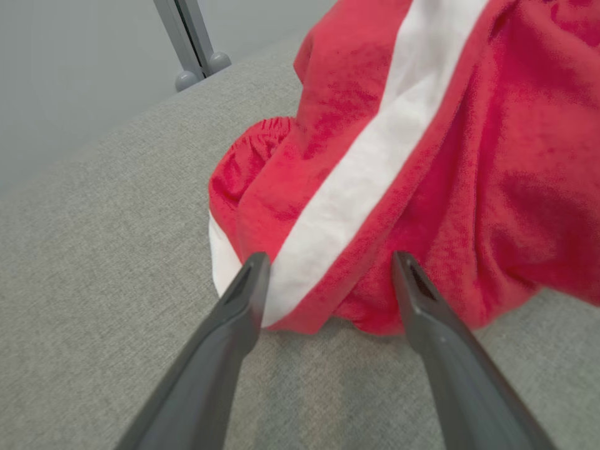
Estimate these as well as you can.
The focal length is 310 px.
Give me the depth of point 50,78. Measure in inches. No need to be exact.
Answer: It's roughly 17 inches from the lens.
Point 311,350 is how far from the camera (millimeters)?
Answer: Somewhere near 136 millimeters.
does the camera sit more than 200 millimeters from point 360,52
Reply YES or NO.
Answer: NO.
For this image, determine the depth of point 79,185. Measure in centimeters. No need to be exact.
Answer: 23 centimeters or so.
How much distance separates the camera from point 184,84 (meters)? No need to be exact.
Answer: Looks like 0.55 meters.
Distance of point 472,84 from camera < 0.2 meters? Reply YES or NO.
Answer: YES.
